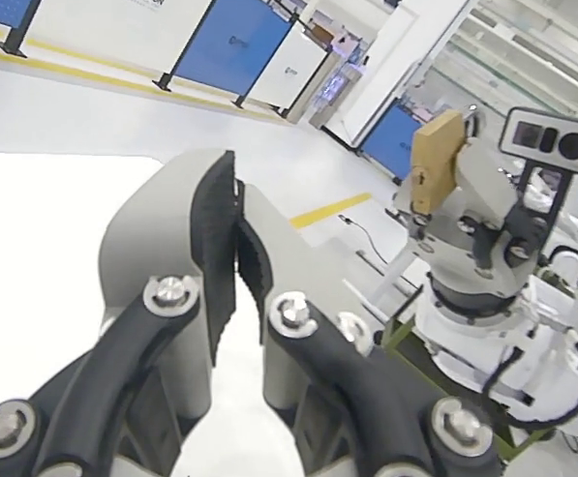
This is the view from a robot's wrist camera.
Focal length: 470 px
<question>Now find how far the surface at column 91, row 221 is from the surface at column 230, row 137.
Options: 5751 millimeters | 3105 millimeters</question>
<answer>3105 millimeters</answer>
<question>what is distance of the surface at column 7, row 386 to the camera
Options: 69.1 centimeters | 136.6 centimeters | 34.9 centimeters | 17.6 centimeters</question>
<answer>34.9 centimeters</answer>
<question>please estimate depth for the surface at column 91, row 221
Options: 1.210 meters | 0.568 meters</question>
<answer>0.568 meters</answer>
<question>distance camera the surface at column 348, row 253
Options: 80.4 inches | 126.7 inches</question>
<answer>126.7 inches</answer>
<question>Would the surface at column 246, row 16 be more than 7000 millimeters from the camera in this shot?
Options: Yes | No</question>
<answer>No</answer>
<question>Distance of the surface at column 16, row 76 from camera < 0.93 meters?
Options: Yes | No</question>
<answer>No</answer>
